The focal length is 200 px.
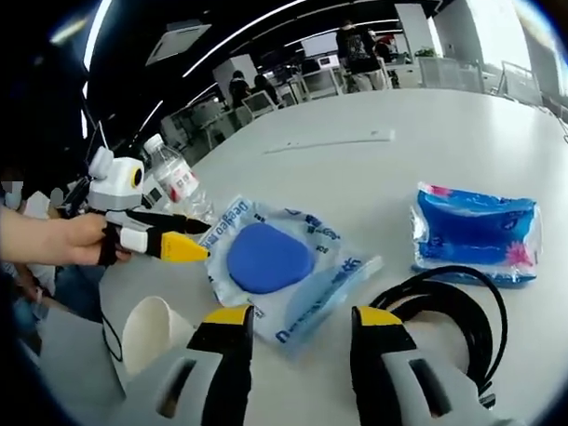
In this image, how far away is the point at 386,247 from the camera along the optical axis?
15.7 cm

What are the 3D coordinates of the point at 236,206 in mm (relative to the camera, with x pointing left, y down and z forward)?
(66, -9, 272)

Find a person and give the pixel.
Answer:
[349, 49]

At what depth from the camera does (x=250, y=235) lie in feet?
0.752

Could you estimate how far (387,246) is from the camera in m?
0.159

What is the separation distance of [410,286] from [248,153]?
513mm

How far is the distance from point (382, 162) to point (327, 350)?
253 millimetres

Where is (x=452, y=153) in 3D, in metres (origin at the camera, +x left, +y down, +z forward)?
(-0.255, -0.097, 0.209)

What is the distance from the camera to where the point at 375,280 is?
0.460 ft

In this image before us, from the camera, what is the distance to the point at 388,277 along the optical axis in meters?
0.136

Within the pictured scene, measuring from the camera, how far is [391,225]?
0.566ft

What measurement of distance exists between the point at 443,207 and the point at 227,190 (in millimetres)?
367

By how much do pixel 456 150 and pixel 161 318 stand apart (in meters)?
0.426

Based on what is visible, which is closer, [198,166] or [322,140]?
[322,140]

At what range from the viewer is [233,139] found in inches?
31.56

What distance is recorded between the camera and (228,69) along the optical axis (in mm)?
4101

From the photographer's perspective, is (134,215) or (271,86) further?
(271,86)

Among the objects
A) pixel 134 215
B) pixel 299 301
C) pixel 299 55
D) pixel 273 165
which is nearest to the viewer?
pixel 299 301
